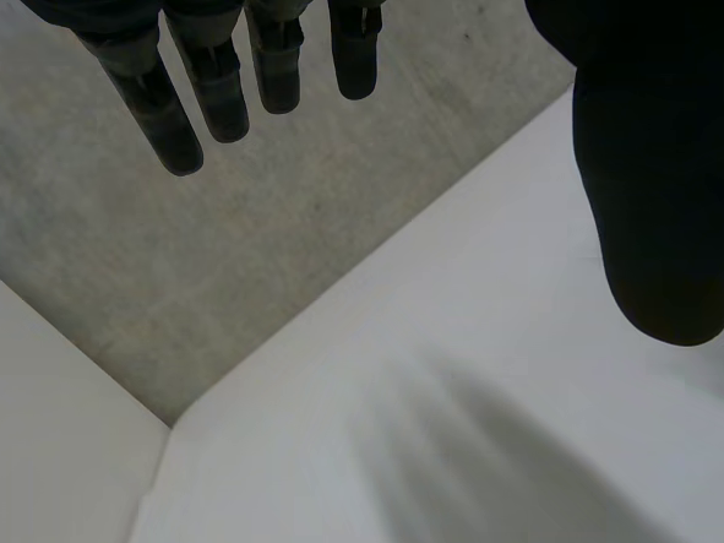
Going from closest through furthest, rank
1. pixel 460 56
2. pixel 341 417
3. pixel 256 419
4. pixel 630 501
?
pixel 630 501
pixel 341 417
pixel 256 419
pixel 460 56

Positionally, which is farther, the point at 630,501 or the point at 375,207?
the point at 375,207

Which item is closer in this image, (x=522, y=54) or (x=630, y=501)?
(x=630, y=501)

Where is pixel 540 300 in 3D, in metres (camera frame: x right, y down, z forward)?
(0.123, 0.020, 0.329)

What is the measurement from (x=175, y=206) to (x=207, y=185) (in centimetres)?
4.9

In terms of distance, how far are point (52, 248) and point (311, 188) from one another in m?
0.334

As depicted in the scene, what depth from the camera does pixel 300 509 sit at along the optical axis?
323 millimetres

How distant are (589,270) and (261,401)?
1.165 ft

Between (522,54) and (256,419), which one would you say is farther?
(522,54)

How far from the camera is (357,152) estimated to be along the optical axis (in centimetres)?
66.2

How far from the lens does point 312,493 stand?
0.327m

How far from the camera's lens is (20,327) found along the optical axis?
0.560 metres

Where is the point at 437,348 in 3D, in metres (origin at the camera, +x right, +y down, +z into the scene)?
(0.058, 0.059, 0.366)

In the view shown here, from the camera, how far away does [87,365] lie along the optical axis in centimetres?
61.4

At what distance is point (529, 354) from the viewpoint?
0.957 ft

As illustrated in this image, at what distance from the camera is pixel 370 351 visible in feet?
1.437

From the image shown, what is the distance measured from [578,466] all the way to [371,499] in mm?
125

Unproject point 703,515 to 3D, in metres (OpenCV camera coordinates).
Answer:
(0.121, 0.087, 0.165)

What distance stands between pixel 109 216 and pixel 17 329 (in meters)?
0.166

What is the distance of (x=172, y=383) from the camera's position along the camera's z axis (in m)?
0.672

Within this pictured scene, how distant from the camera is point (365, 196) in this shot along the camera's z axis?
0.677 m

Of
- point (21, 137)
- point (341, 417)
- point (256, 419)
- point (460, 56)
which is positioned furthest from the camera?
point (460, 56)

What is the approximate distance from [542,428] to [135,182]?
0.560m
